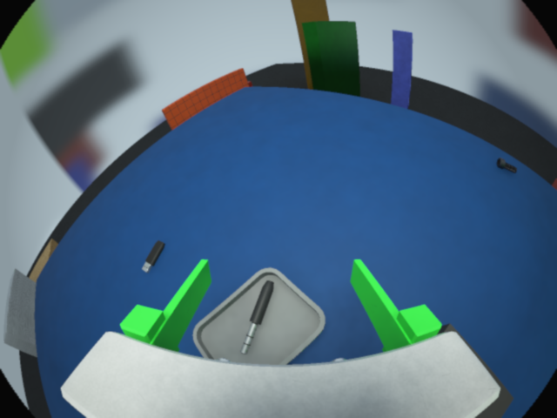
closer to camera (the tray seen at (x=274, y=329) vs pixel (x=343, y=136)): The tray seen at (x=274, y=329)
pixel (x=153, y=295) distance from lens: 192 millimetres
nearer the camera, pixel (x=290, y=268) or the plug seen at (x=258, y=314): The plug seen at (x=258, y=314)
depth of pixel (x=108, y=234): 285 millimetres
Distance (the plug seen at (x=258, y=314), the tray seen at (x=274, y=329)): 20 millimetres
